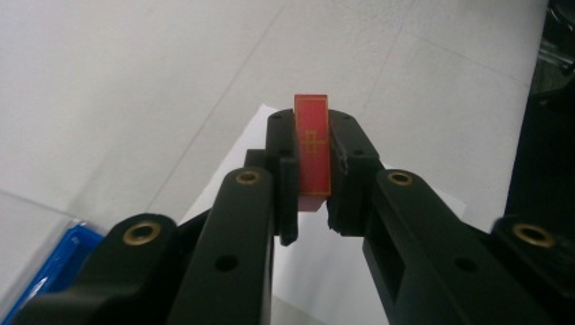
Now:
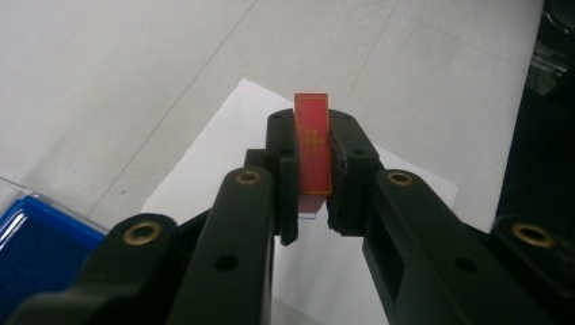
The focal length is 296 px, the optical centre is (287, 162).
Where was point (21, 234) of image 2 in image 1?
[74, 260]
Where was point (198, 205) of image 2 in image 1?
hidden
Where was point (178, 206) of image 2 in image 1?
hidden
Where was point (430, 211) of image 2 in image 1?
on the gripper
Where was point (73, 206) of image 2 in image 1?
hidden
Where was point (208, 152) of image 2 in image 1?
hidden
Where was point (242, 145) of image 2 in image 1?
hidden
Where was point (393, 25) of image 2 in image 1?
[401, 44]
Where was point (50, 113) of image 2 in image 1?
[87, 143]
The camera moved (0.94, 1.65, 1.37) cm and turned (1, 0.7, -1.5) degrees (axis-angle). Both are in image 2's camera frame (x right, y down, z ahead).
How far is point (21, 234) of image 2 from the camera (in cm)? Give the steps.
In image 1: (74, 260)
Lens distortion: small
Without the rotation = (74, 260) rotated by (-1, -0.7, 1.5) degrees = (65, 261)
Parallax in x = 65 - 21 = 44 px
Pixels from centre = 65 - 287 = -222 px
Depth = (focal length × move right - pixels from centre × move ahead) / parallax = (296 × 0.94 - (-222) × 1.37) / 44 = (278.24 - (-304.14)) / 44 = 582.38 / 44 = 13.2 cm
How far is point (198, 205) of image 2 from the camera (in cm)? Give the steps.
In image 1: hidden, so can't triangulate
Estimated depth ≈ 15.8 cm
